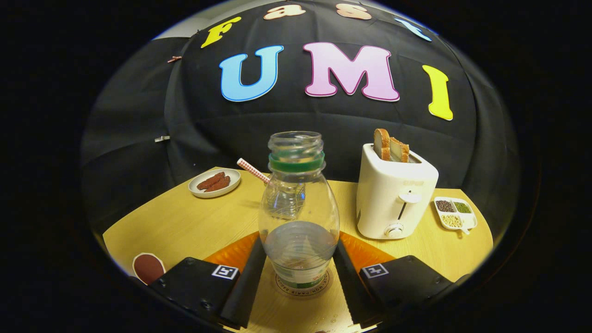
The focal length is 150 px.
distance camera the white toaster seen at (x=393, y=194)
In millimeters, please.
I'd estimate 192 mm.
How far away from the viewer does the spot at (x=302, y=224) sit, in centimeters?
About 9.0 cm.
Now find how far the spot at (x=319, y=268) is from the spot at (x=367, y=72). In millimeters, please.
About 626 mm apart.
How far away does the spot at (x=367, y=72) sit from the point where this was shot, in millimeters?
388 mm, roughly.
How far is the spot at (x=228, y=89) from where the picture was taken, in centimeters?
Close to 53.3 cm.
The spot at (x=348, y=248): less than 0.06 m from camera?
no
